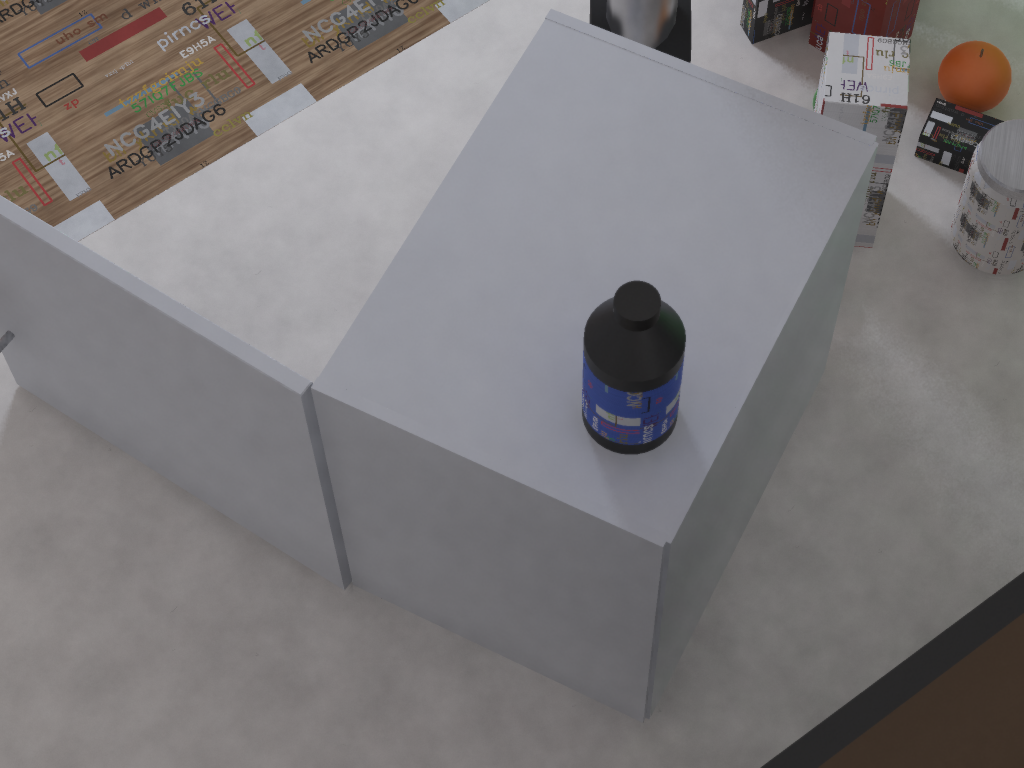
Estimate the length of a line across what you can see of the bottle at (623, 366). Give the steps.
Real size ~ 6.4 cm
Opposite edges: (583, 364), (682, 370)
Size in pixels = sqrt((682 - 583)**2 + (370 - 364)**2) = 99 px
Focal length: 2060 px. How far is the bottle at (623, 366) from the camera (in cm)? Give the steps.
Distance = focal length * real size / size in pixels = 2060 * 6.4 / 99 = 133.2 cm
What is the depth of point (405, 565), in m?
1.650
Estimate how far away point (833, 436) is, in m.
1.811
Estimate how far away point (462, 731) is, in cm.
168.7
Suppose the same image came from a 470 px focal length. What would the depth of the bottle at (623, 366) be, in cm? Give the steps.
Distance = focal length * real size / size in pixels = 470 * 6.4 / 99 = 30.4 cm
